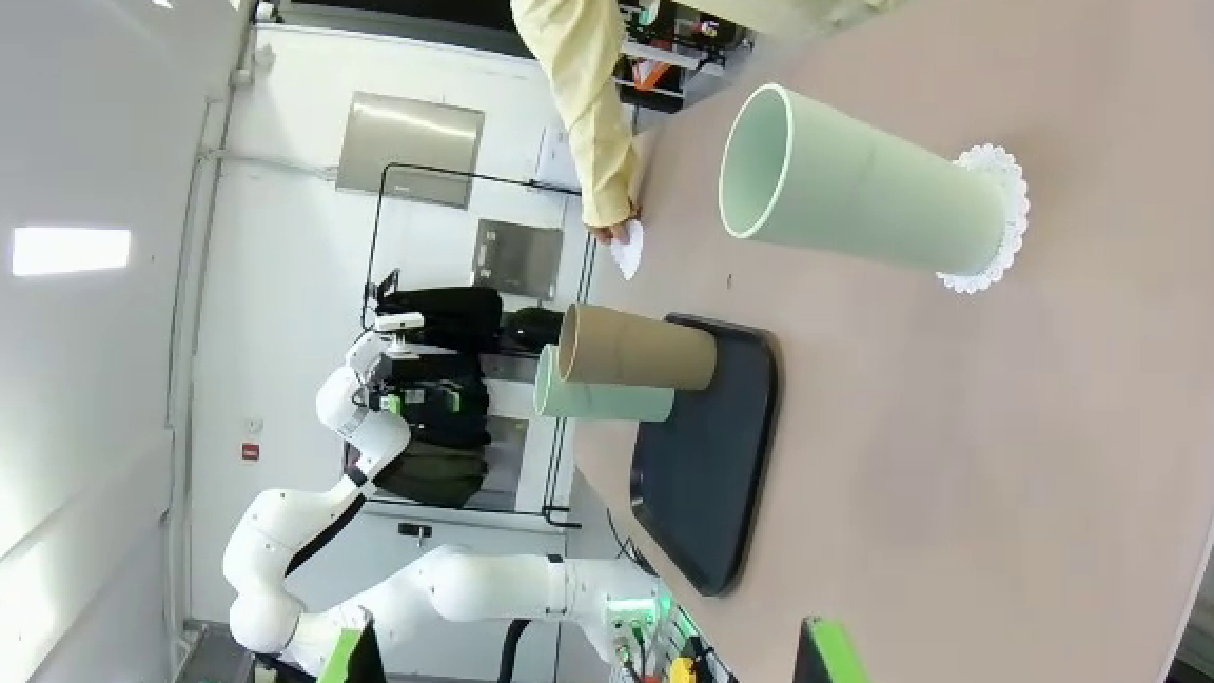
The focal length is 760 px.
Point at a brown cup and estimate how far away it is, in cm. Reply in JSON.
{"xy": [605, 344], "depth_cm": 76.5}
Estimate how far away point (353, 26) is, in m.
4.105
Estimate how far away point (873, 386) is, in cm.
52.4
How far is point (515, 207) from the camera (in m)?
4.419
